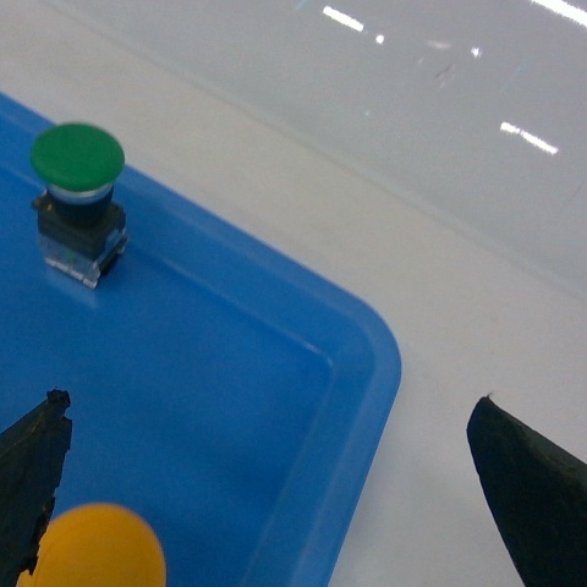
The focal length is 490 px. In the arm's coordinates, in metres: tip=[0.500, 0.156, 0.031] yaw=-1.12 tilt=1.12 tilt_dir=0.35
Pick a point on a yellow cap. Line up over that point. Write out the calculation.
Yellow cap: pixel (95, 548)
Spot straight below the gripper: (186, 520)
Error right in the picture ≈ -0.034 m
Error up in the picture ≈ -0.021 m
Picture right, in the arm's axes = (cos(yaw), sin(yaw)) = (cos(-1.12), sin(-1.12)) = (0.436, -0.900)
Picture up, in the arm's axes = (-sin(yaw), cos(yaw)) = (0.900, 0.436)
Move = error right · picture right + error up · picture up = -0.034 · (0.436, -0.900) + (-0.021) · (0.900, 0.436) = (-0.034, 0.021) m
Target = tip + move = (0.500, 0.156) + (-0.034, 0.021) = (0.466, 0.177) m
Distance to move = √((-0.034)² + 0.021²) = 0.040 m
Lined up before moving (within 0.02 m)? 0.040 ≥ 0.02, so no
